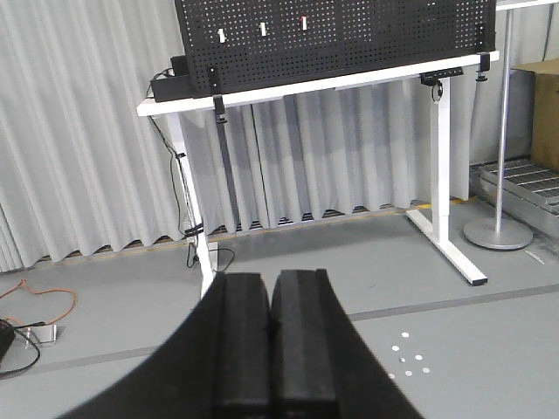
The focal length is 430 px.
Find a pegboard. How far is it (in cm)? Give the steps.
Pixel: (311, 39)
Endpoints: (185, 48), (493, 48)
Apparent size = 493 − 185 = 308 px
Physical size ≈ 98.1 cm
Depth = focal length × physical size ÷ apparent size = 430 × 98.1 ÷ 308 = 137.0 cm
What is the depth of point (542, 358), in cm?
127.2
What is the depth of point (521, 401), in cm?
115.5
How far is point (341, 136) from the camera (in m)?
2.161
